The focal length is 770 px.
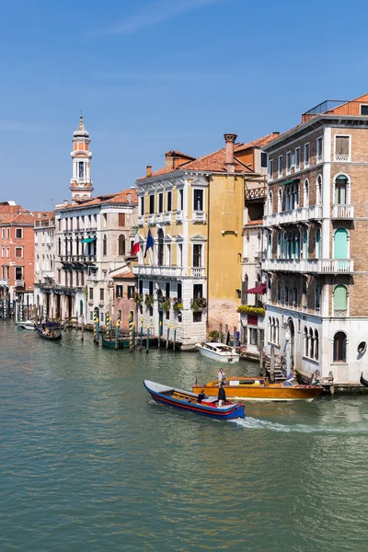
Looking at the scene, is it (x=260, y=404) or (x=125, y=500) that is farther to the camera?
(x=260, y=404)

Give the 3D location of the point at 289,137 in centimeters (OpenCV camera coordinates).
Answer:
(460, -605, 3381)

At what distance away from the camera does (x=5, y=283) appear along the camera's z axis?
253ft

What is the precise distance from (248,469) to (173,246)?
26.4 m

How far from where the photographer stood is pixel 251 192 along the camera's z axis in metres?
45.2

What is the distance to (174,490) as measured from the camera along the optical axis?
1970 centimetres

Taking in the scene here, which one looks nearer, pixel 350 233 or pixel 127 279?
pixel 350 233

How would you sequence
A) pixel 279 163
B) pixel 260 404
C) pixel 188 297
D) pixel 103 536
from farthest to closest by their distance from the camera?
pixel 188 297, pixel 279 163, pixel 260 404, pixel 103 536

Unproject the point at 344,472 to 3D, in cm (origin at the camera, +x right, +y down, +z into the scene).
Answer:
(436, 533, 2102)

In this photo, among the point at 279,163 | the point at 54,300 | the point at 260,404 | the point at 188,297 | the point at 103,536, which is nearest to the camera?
the point at 103,536

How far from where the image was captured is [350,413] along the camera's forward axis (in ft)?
88.8

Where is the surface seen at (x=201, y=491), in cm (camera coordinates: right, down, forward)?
(43, 546, 1959)

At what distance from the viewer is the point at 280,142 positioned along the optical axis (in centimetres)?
3541

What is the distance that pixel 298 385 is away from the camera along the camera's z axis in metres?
29.3

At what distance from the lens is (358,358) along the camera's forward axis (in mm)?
30047

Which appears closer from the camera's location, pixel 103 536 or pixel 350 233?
pixel 103 536

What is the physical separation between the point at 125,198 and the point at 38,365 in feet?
71.9

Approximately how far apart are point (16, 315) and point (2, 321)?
62.6 inches

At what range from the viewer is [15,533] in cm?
1720

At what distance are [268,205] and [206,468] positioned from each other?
63.7ft

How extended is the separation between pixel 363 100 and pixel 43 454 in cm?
1782

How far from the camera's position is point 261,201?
147 ft

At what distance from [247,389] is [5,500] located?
12.5 m
